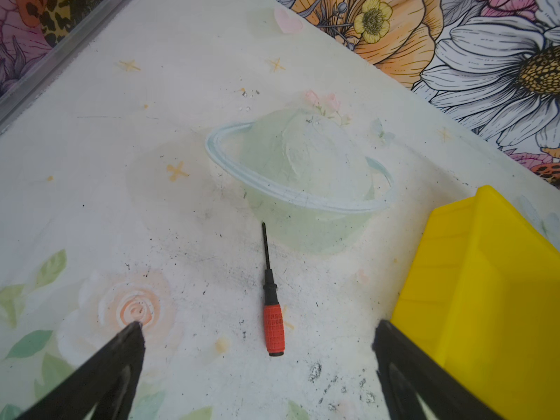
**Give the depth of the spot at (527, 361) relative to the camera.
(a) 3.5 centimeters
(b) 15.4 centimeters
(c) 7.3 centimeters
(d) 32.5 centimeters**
d

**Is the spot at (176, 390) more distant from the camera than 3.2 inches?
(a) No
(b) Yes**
b

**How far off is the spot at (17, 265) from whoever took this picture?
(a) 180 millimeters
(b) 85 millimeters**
a

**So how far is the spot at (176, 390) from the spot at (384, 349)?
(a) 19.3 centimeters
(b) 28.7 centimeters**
a

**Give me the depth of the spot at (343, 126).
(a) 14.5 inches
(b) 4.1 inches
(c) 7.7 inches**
a

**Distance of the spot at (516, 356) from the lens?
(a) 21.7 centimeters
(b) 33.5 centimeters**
b

